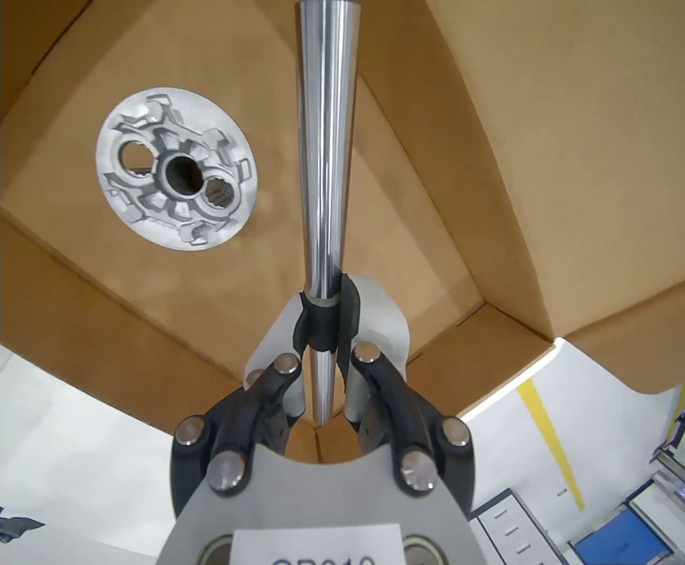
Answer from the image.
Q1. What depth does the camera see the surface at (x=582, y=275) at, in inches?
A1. 5.8 in from the camera.

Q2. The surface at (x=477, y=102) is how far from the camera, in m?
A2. Roughly 0.104 m from the viewpoint.

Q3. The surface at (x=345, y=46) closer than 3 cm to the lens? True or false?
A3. false

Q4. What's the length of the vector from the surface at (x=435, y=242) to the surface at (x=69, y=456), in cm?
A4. Roughly 39.7 cm.

